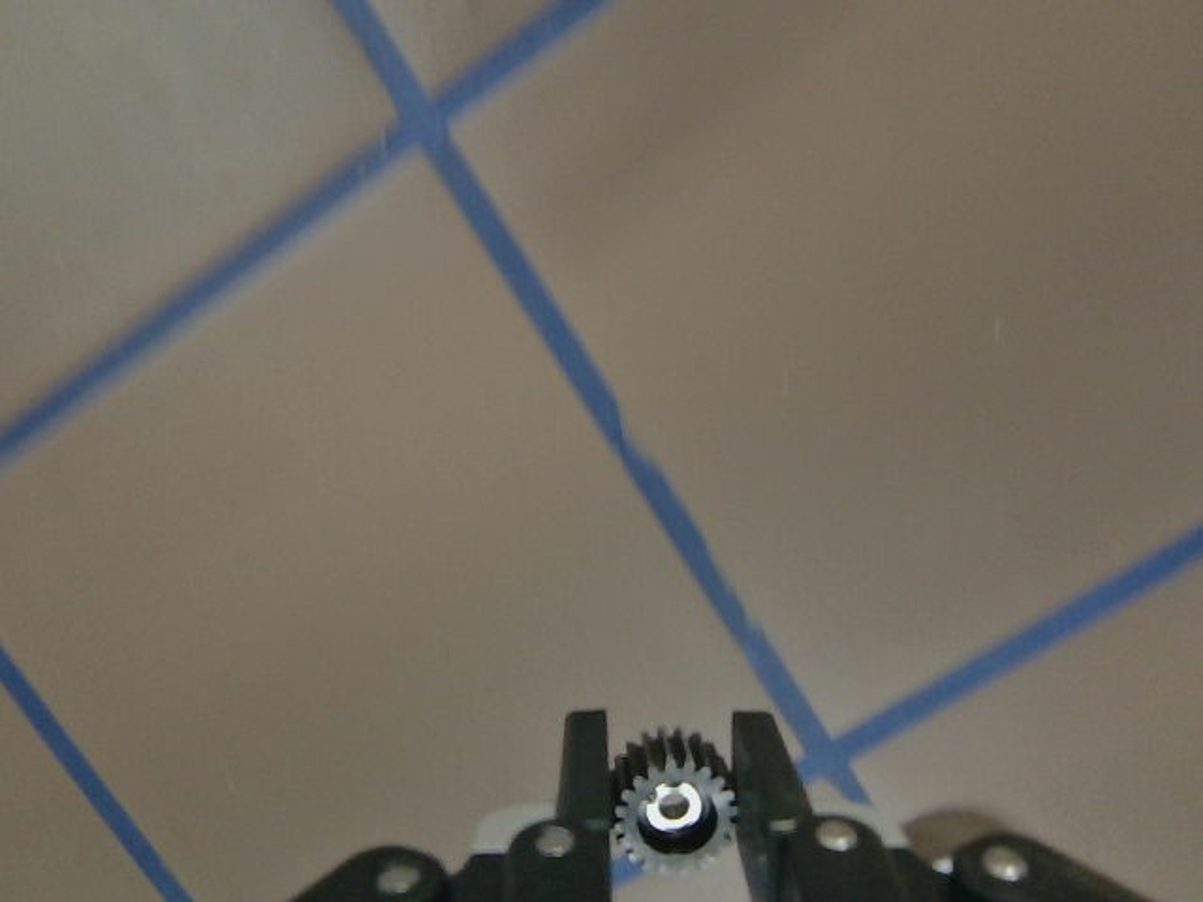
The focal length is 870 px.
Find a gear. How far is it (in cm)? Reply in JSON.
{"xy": [673, 812], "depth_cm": 13.7}
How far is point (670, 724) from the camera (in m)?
0.302
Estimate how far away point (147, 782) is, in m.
0.326
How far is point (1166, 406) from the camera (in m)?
0.267
